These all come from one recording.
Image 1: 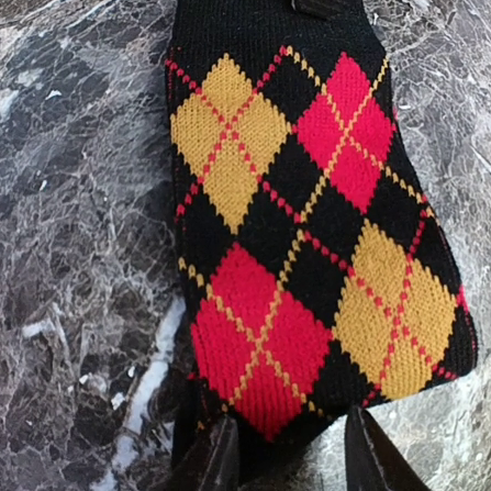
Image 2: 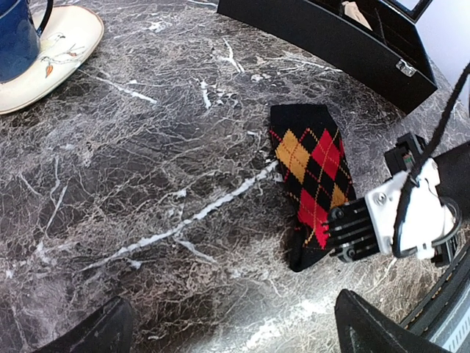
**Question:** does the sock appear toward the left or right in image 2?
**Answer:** right

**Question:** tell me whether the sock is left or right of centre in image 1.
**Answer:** right

